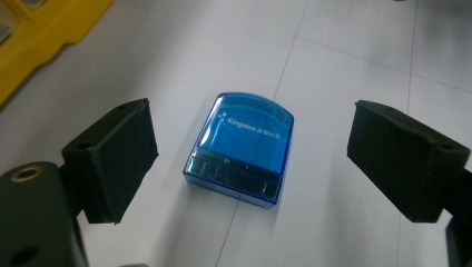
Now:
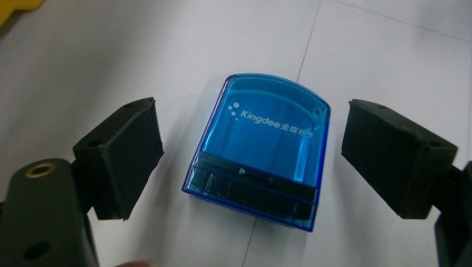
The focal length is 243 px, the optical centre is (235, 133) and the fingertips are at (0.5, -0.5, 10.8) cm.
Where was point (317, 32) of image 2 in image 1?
[290, 63]
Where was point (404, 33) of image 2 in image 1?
[358, 65]
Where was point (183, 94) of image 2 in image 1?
[184, 107]
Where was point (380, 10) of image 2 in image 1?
[339, 47]
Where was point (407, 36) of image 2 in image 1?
[361, 67]
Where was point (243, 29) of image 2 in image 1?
[232, 60]
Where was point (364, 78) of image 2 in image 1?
[326, 97]
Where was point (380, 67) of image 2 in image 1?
[339, 89]
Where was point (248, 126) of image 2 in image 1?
[233, 130]
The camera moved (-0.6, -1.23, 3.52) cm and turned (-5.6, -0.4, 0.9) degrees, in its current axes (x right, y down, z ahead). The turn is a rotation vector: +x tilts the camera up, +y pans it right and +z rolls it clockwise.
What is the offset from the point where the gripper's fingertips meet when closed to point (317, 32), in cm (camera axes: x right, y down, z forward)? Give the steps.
Match in image 1: (290, 63)
Lens distortion: small
Without the rotation = (290, 63) rotated by (5.6, 0.4, -0.9) degrees = (292, 35)
Disparity in x = 292 - 317 = -25 px
Pixels from centre = 292 - 235 = 57 px
Depth = (focal length · move right - pixels from centre · move ahead) / disparity = (243 · (-0.6) - 57 · 3.52) / (-25) = (-145.8 - 200.64) / (-25) = -346.44 / (-25) = 13.9 cm
Right of the camera = (x - centre x) · depth / focal length = (317 - 235) · 13.9 / 243 = 4.7 cm
Down from the camera = (y - centre y) · depth / focal length = (32 - 133) · 13.9 / 243 = -5.8 cm
Offset = (right, down, depth) - fingertips = (4.7, -5.8, 13.9) - (0.5, -0.5, 10.8) = (4.2, -5.3, 3.1) cm
Between the fingers? no
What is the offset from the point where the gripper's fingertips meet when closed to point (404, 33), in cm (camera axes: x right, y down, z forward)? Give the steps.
Match in image 1: (358, 65)
Lens distortion: small
Without the rotation = (358, 65) rotated by (5.6, 0.4, -0.9) degrees = (363, 36)
Disparity in x = 363 - 404 = -41 px
Pixels from centre = 363 - 235 = 128 px
Depth = (focal length · move right - pixels from centre · move ahead) / disparity = (243 · (-0.6) - 128 · 3.52) / (-41) = (-145.8 - 450.56) / (-41) = -596.36 / (-41) = 14.5 cm
Right of the camera ≈ 10.2 cm
Down from the camera ≈ -6.1 cm
Offset = (right, down, depth) - fingertips = (10.2, -6.1, 14.5) - (0.5, -0.5, 10.8) = (9.7, -5.6, 3.7) cm
Between the fingers? no
